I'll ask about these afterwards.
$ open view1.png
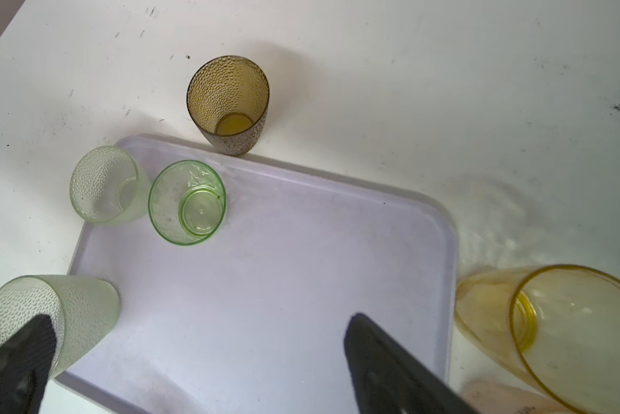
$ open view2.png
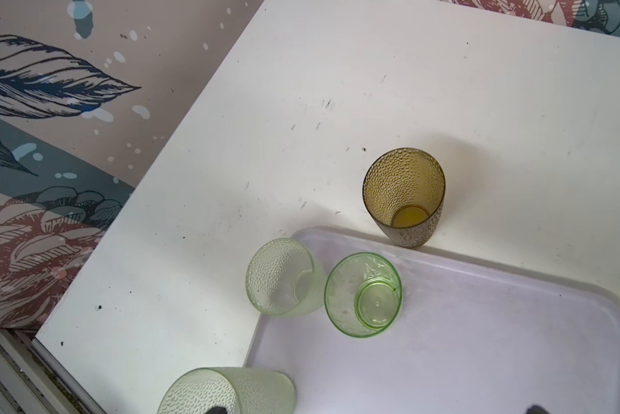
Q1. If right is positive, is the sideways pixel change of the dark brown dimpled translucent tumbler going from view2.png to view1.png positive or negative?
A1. Negative

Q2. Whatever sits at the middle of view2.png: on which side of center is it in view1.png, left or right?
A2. Left

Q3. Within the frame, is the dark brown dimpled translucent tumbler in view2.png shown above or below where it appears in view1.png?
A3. Below

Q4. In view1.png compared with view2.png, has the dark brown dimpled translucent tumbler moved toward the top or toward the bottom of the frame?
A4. Toward the top

